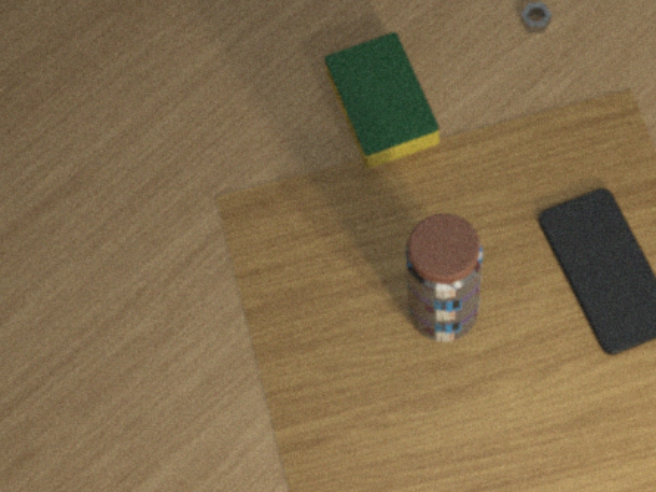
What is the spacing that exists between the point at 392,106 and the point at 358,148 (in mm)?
50

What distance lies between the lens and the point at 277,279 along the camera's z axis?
1355 mm

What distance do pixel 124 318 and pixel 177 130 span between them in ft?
0.650

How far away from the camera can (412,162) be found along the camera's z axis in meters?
1.393

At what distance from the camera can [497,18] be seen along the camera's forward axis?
4.765 feet

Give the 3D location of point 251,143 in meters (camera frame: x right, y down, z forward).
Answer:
(-0.073, -0.098, 1.415)

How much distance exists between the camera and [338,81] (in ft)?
4.585

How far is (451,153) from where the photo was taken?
4.574 ft

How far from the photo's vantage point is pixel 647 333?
1.300 meters

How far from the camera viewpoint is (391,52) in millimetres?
1406

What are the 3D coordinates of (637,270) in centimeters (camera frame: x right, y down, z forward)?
(27.7, 2.2, 132.5)

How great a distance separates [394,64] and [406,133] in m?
0.075

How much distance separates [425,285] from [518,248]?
17.6cm

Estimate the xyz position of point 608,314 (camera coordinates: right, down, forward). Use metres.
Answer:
(0.248, 0.061, 1.309)

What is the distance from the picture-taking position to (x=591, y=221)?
1347 millimetres

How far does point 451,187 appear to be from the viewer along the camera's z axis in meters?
1.380
